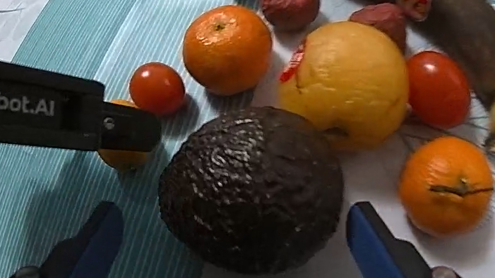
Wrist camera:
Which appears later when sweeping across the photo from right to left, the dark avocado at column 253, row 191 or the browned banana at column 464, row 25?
the dark avocado
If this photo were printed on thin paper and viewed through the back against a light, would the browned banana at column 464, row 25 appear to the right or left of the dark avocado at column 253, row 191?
left
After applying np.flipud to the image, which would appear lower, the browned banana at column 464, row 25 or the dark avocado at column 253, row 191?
the browned banana
